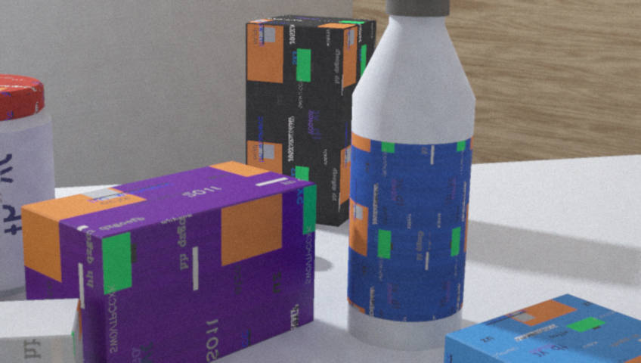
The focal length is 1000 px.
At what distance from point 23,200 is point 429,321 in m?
0.222

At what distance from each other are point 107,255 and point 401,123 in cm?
14.3

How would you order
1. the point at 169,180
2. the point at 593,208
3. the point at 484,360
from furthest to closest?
the point at 593,208
the point at 169,180
the point at 484,360

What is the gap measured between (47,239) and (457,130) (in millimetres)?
190

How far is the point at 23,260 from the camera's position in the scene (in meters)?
0.533

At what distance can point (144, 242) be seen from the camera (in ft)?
1.377

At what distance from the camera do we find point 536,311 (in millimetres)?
456

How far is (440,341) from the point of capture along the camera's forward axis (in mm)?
483

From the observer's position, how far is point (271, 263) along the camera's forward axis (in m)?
0.480

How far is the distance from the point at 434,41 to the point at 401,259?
10.2 cm

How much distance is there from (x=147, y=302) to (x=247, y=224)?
0.062 m

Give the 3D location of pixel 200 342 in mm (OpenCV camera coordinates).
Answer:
(-55, 74, 455)

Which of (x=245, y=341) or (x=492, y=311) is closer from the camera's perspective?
(x=245, y=341)

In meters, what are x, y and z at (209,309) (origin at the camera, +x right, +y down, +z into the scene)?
(-0.051, 0.059, 0.455)

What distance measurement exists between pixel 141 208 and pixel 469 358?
0.516 feet

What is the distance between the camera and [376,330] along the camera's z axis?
0.481 m

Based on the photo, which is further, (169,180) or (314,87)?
(314,87)

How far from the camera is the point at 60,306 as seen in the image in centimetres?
40.9

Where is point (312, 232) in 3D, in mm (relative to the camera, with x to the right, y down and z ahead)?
(-4, 25, 497)

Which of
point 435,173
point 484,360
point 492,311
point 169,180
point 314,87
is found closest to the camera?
point 484,360

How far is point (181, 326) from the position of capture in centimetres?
44.4

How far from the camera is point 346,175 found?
67.1 cm
